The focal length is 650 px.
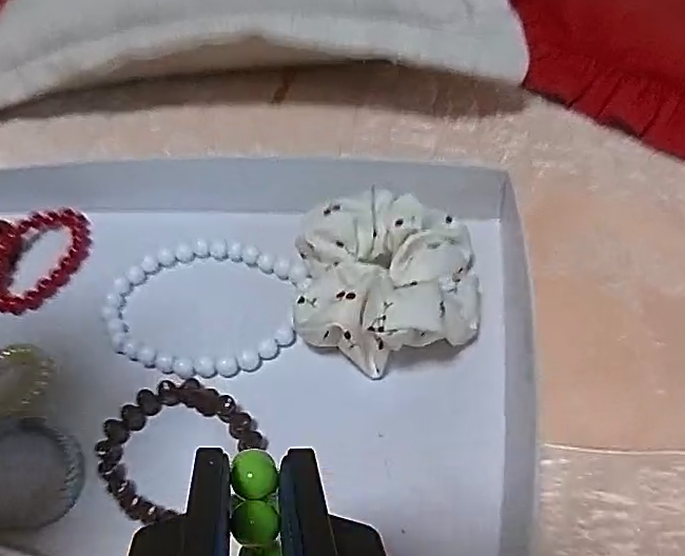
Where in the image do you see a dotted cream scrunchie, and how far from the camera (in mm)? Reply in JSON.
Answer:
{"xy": [387, 295], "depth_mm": 245}

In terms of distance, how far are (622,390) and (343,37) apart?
23.3 centimetres

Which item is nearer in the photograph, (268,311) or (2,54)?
(268,311)

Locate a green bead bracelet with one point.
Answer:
(257, 511)

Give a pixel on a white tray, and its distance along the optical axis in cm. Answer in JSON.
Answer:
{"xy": [513, 358], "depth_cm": 25.4}

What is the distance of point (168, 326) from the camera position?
288 millimetres

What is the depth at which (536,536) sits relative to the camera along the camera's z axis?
0.183 metres

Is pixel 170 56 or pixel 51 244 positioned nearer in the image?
pixel 51 244

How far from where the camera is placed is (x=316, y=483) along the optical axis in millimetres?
108

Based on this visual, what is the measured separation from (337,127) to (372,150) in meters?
0.031

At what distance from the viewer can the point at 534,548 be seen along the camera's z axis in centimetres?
18.1

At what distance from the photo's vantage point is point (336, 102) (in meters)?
0.405

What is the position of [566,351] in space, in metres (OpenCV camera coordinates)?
(0.097, 0.030, 0.266)

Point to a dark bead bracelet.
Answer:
(181, 453)

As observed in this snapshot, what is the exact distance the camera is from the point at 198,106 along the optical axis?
414 mm

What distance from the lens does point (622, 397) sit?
0.816 feet

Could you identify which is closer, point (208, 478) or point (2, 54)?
point (208, 478)

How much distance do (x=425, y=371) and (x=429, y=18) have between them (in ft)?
0.651

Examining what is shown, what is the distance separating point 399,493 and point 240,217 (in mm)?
171

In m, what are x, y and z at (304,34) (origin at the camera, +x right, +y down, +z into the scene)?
(-0.018, -0.137, 0.349)

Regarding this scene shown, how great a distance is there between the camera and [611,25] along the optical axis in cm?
37.9
